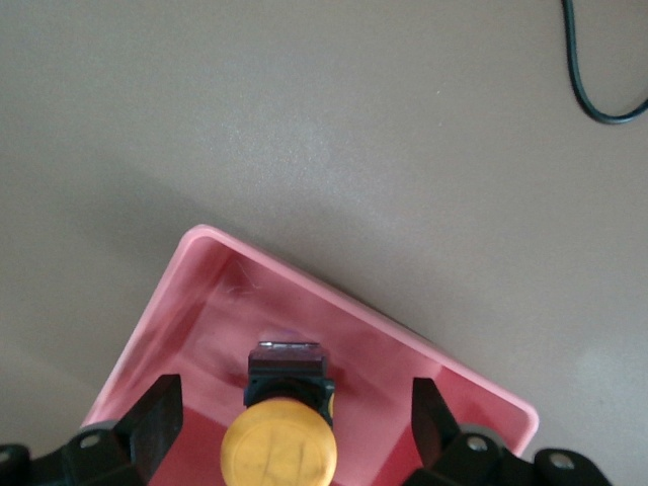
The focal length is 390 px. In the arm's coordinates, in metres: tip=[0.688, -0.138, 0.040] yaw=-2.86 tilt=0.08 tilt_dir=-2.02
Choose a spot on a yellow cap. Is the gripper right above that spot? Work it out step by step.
Yellow cap: at (279, 444)
Going straight down, the gripper lands at: (300, 387)
Offset right in the picture ≈ -0.006 m
Offset up in the picture ≈ -0.003 m
Picture right, in the arm's axes = (cos(yaw), sin(yaw)) = (cos(-2.86), sin(-2.86)) = (-0.961, -0.278)
Picture up, in the arm's axes = (-sin(yaw), cos(yaw)) = (0.278, -0.961)
Move = offset right * picture right + offset up * picture up = -0.006 * (-0.961, -0.278) + (-0.003) * (0.278, -0.961) = (0.005, 0.005) m
New position = tip + move = (0.688, -0.138) + (0.005, 0.005) = (0.693, -0.133) m
Distance to move = sqrt(0.005^2 + 0.005^2) = 0.007 m
Lined up (within 0.02 m)? 0.007 < 0.02, so yes
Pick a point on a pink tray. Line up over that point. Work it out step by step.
Pink tray: at (226, 298)
Going straight down, the gripper lands at: (300, 387)
Offset right in the picture ≈ -0.037 m
Offset up in the picture ≈ 0.030 m
Picture right, in the arm's axes = (cos(yaw), sin(yaw)) = (cos(-2.86), sin(-2.86)) = (-0.961, -0.278)
Picture up, in the arm's axes = (-sin(yaw), cos(yaw)) = (0.278, -0.961)
Move = offset right * picture right + offset up * picture up = -0.037 * (-0.961, -0.278) + 0.030 * (0.278, -0.961) = (0.044, -0.019) m
New position = tip + move = (0.688, -0.138) + (0.044, -0.019) = (0.732, -0.157) m
Distance to move = sqrt(0.044^2 + (-0.019)^2) = 0.048 m
Lined up to begin with (within 0.02 m)? 0.048 >= 0.02, so no
